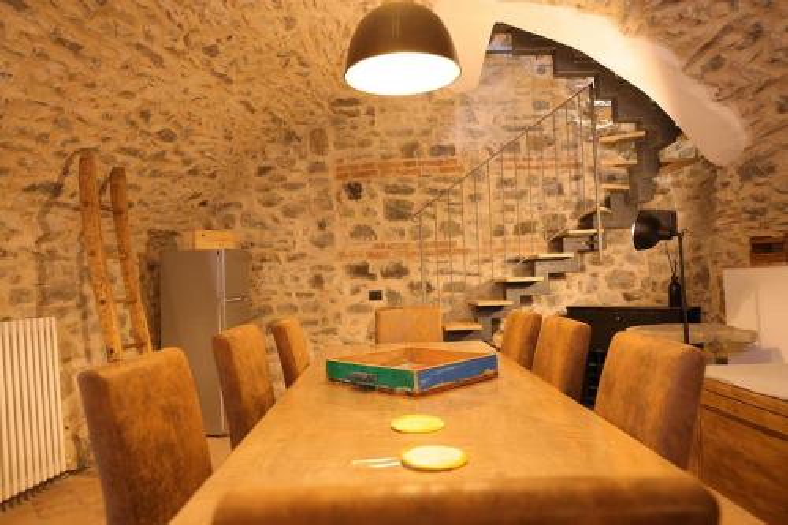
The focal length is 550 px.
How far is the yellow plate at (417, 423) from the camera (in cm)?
131.0
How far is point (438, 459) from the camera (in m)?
1.032
